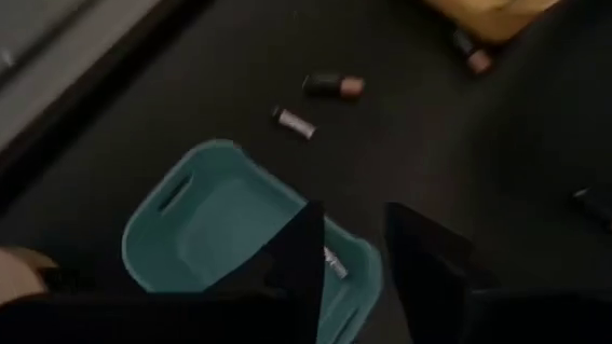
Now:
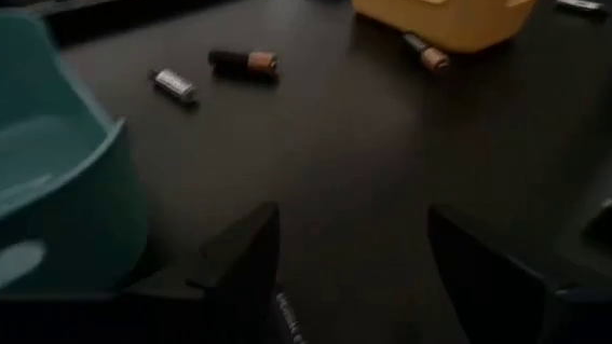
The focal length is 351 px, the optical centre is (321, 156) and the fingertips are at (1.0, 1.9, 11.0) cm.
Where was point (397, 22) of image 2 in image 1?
[444, 8]
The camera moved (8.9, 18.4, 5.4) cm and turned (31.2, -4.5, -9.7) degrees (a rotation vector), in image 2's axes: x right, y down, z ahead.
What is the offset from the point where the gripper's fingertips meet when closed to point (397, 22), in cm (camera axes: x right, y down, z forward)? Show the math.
Same point in image 1: (444, 8)
Lens distortion: small
With the camera's turn undone = (444, 8) rotated by (-31.2, 4.5, 9.7) degrees = (475, 230)
Disparity in y = 230 − 22 = 208 px
Pixels from centre = 230 − 156 = 74 px
Depth = (focal length × move down − pixels from centre × move ahead) / disparity = (351 × 18.4 − 74 × 5.4) / 208 = (6458.4 − 399.6) / 208 = 6058.8 / 208 = 29.1 cm
Right of the camera = (x − centre x) × depth / focal length = (397 − 321) × 29.1 / 351 = 6.3 cm
Down from the camera = (y − centre y) × depth / focal length = (22 − 156) × 29.1 / 351 = -11.1 cm
Offset = (right, down, depth) − fingertips = (6.3, -11.1, 29.1) − (1.0, 1.9, 11.0) = (5.3, -13.0, 18.1) cm
Between the fingers? no
